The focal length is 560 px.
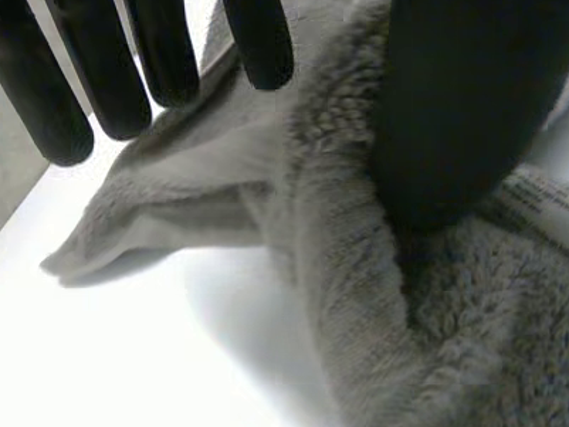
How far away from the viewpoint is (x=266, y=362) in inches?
12.40

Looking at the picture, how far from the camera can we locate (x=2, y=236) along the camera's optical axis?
1.976 feet

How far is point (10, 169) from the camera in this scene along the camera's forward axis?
610 millimetres

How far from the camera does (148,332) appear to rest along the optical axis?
38.3 centimetres

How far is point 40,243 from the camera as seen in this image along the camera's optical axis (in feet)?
1.780

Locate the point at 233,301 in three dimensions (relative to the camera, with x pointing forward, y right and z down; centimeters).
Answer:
(35.0, -3.2, 5.5)

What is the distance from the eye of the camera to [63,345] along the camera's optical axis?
43.0cm

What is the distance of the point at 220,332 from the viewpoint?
345 mm

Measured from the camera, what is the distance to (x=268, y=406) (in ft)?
0.988

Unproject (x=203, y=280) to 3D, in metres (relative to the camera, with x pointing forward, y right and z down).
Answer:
(0.375, -0.055, 0.045)

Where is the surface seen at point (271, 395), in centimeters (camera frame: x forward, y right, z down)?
(30.4, -0.7, 9.7)

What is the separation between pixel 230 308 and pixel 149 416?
0.083m

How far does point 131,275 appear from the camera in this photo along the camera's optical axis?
16.80 inches

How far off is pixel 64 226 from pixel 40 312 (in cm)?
9.6

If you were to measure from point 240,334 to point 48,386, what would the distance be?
7.12 inches
